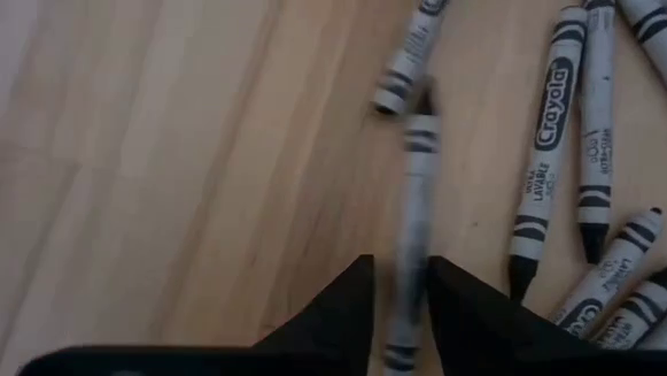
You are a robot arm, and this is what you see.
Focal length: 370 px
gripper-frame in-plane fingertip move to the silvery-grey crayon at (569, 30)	Right by 4.6 centimeters, up by 6.7 centimeters.
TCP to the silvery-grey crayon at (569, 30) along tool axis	1.7 centimeters.
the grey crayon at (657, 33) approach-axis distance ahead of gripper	2.3 centimeters.
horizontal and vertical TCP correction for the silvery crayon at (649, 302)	Right by 6.6 centimeters, down by 0.2 centimeters.
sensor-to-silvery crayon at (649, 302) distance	10.0 centimeters.
